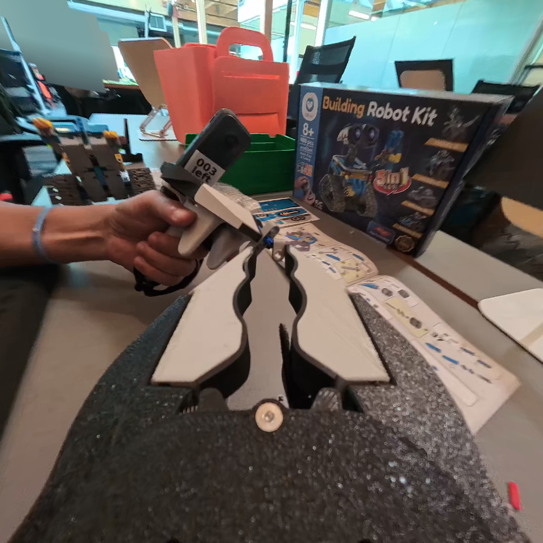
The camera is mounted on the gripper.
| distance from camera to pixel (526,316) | 30.5 centimetres. |
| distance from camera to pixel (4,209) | 25.7 centimetres. |
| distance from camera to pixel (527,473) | 17.5 centimetres. |
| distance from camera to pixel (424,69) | 153.6 centimetres. |
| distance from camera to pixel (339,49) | 101.2 centimetres. |
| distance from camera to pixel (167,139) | 96.7 centimetres. |
